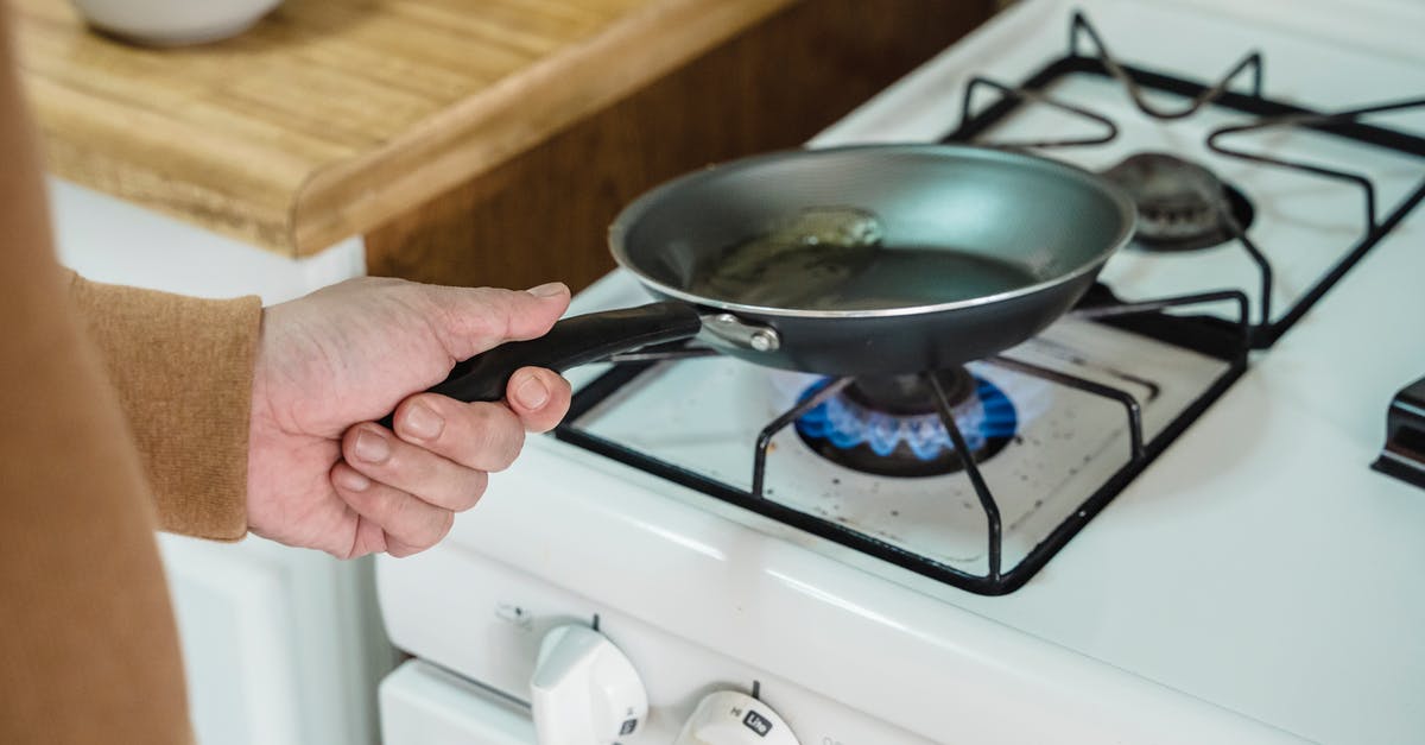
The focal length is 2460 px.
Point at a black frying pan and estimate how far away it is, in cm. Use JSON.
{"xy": [842, 260], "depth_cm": 99.2}
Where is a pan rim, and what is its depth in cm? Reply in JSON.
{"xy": [899, 147], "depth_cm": 100.7}
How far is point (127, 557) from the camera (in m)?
0.65
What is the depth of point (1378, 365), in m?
0.97
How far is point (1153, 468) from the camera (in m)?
0.91
